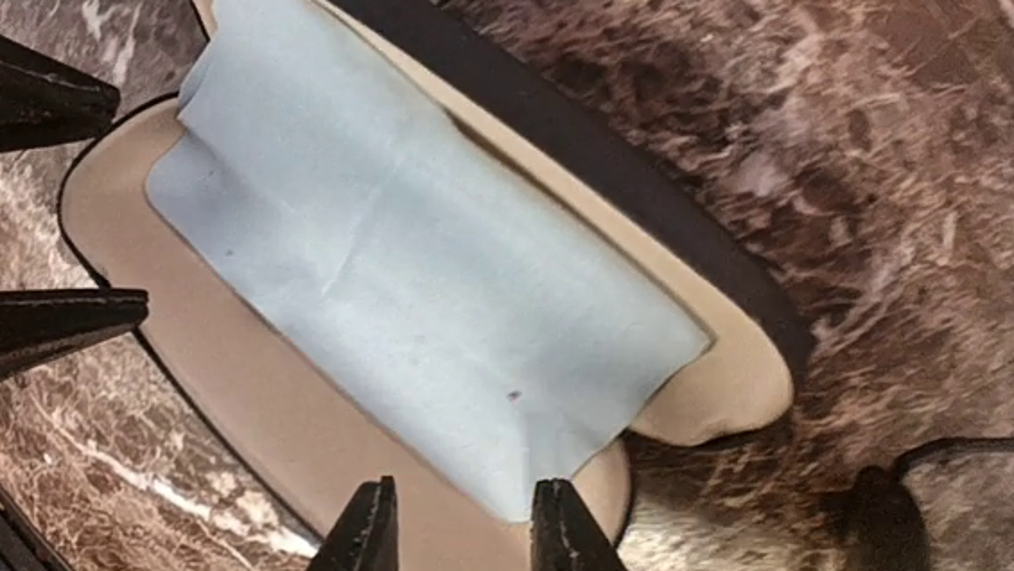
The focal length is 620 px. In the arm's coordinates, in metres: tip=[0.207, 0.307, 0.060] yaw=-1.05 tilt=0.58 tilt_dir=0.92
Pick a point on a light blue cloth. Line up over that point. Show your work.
Light blue cloth: pixel (492, 333)
Where the gripper would land: (502, 447)
Offset right in the picture: about -0.002 m
Offset up in the picture: about 0.027 m
Picture right, in the arm's axes = (cos(yaw), sin(yaw)) = (cos(-1.05), sin(-1.05)) = (0.498, -0.867)
Picture up, in the arm's axes = (-sin(yaw), cos(yaw)) = (0.867, 0.498)
Move = offset right * picture right + offset up * picture up = -0.002 * (0.498, -0.867) + 0.027 * (0.867, 0.498) = (0.022, 0.015) m
Target = tip + move = (0.207, 0.307) + (0.022, 0.015) = (0.229, 0.322) m
Distance to move = sqrt(0.022^2 + 0.015^2) = 0.027 m
Lined up before moving (within 0.02 m)? 0.027 >= 0.02, so no
